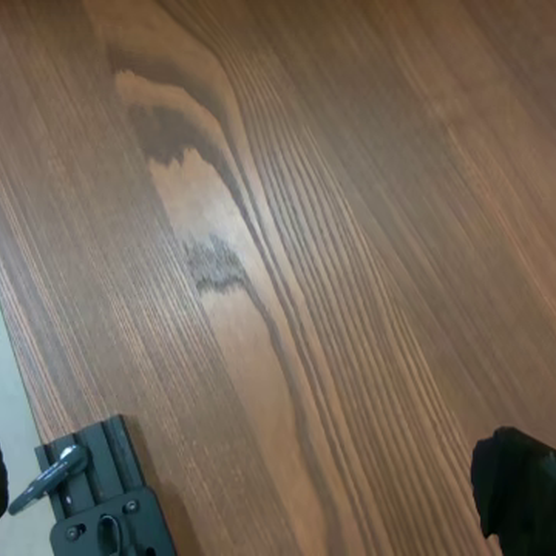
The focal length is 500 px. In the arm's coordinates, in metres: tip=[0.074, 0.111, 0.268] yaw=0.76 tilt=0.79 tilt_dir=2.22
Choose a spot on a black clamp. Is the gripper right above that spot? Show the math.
Black clamp: pixel (110, 524)
Going straight down, the gripper lands at: (202, 449)
Gap right in the picture ≈ -0.058 m
Gap up in the picture ≈ -0.046 m
Picture right, in the arm's axes = (cos(yaw), sin(yaw)) = (cos(0.76), sin(0.76)) = (0.725, 0.689)
Picture up, in the arm's axes = (-sin(yaw), cos(yaw)) = (-0.689, 0.725)
Move = gap right × picture right + gap up × picture up = -0.058 × (0.725, 0.689) + (-0.046) × (-0.689, 0.725) = (-0.010, -0.073) m
Target = tip + move = (0.074, 0.111) + (-0.010, -0.073) = (0.064, 0.038) m
Length of the move = √((-0.010)² + (-0.073)²) = 0.074 m
Lined up (within 0.02 m)? 0.074 ≥ 0.02, so no
